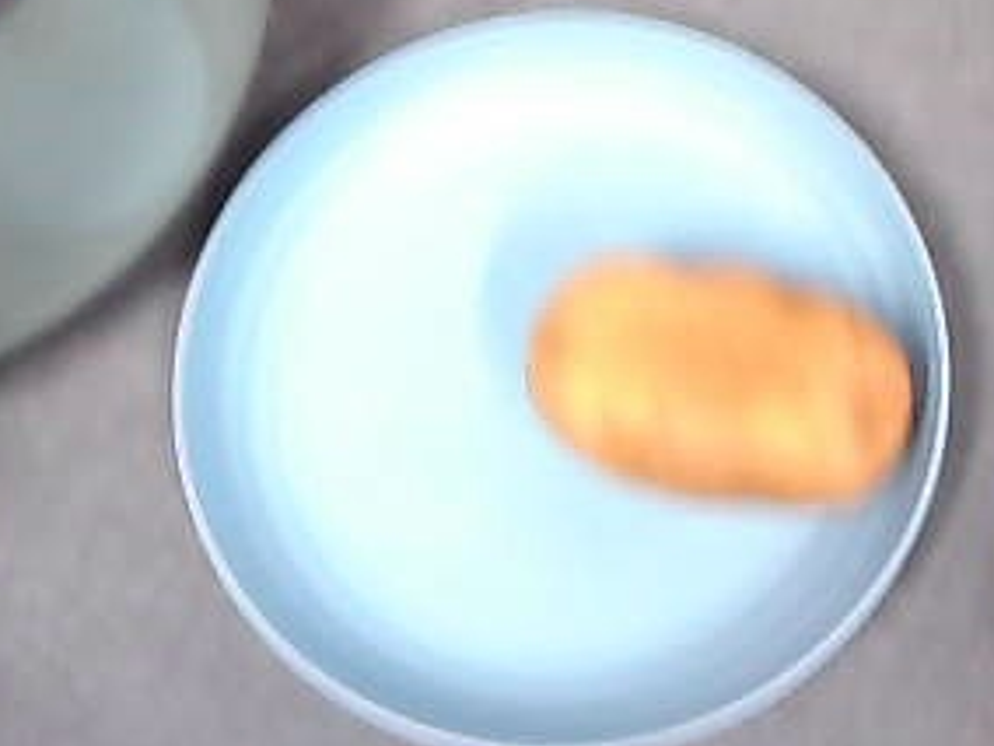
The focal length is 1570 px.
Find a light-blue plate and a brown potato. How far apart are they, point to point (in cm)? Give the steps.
Light-blue plate: at (481, 590), depth ≈ 40.1 cm
Brown potato: at (708, 380), depth ≈ 36.5 cm
Offset across the image ≈ 7.9 cm
Depth offset = 40.1 − 36.5 = 3.6 cm
Total distance = √(offset across the image² + depth offset²) = √(7.9² + 3.6²) = 8.7 cm
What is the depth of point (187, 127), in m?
0.420
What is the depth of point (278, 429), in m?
0.427
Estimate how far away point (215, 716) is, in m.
0.404
